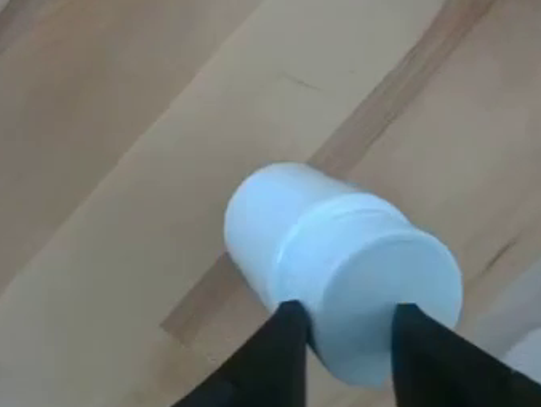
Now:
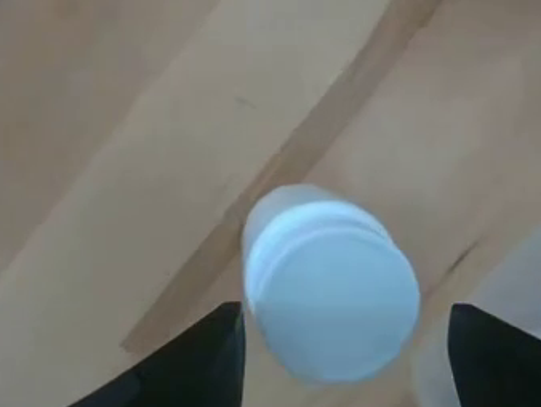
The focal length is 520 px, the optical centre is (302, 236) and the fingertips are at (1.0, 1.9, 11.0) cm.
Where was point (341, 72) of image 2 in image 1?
[399, 61]
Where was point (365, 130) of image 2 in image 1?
[415, 123]
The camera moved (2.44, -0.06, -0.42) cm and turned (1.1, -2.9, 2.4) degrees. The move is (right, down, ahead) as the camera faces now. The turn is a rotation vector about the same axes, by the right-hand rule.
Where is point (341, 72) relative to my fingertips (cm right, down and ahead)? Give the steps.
In image 1: (399, 61)
Lens distortion: small
Without the rotation = (399, 61) rotated by (-1.1, 2.9, -2.4) degrees = (419, 66)
Parallax in x = 419 − 341 = 78 px
Pixels from centre = 419 − 302 = 117 px
Depth = (focal length × move right − pixels from centre × move ahead) ÷ parallax = (520 × 2.44 − 117 × (-0.42)) ÷ 78 = (1268.8 − (-49.14)) ÷ 78 = 1317.94 ÷ 78 = 16.9 cm
Right of the camera = (x − centre x) × depth ÷ focal length = (341 − 302) × 16.9 ÷ 520 = 1.3 cm
Down from the camera = (y − centre y) × depth ÷ focal length = (72 − 236) × 16.9 ÷ 520 = -5.3 cm
Offset = (right, down, depth) − fingertips = (1.3, -5.3, 16.9) − (1.0, 1.9, 11.0) = (0.3, -7.2, 5.9) cm
Between the fingers? no
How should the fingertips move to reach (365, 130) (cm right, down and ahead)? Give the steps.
In image 1: (415, 123)
Lens distortion: small
Without the rotation = (415, 123) rotated by (-1.1, 2.9, -2.4) degrees = (438, 127)
Parallax in x = 438 − 365 = 73 px
Pixels from centre = 438 − 302 = 136 px
Depth = (focal length × move right − pixels from centre × move ahead) ÷ parallax = (520 × 2.44 − 136 × (-0.42)) ÷ 73 = (1268.8 − (-57.12)) ÷ 73 = 1325.92 ÷ 73 = 18.2 cm
Right of the camera = (x − centre x) × depth ÷ focal length = (365 − 302) × 18.2 ÷ 520 = 2.2 cm
Down from the camera = (y − centre y) × depth ÷ focal length = (130 − 236) × 18.2 ÷ 520 = -3.7 cm
Offset = (right, down, depth) − fingertips = (2.2, -3.7, 18.2) − (1.0, 1.9, 11.0) = (1.2, -5.6, 7.2) cm
Between the fingers? no
